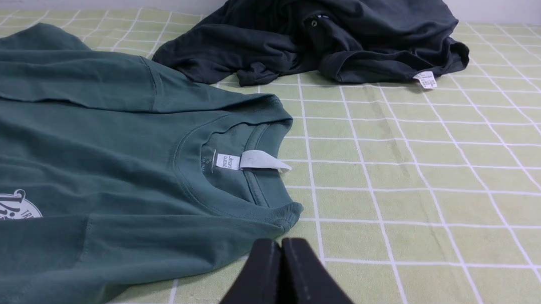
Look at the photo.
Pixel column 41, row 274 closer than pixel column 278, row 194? Yes.
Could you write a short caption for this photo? A dark green garment and a black one lie on a pale green tiled surface.
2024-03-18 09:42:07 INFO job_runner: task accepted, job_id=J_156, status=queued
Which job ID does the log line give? The job ID is J_156
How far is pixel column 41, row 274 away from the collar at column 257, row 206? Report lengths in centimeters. About 15.0 centimeters.
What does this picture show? Two dark pieces of clothing are spread on a light green surface with white grid lines, with the dark tips of a gripper at the bottom edge.
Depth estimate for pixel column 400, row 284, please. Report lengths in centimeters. About 29.7 centimeters.
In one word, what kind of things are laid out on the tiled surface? Clothes
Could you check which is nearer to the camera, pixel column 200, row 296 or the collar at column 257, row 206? Pixel column 200, row 296.
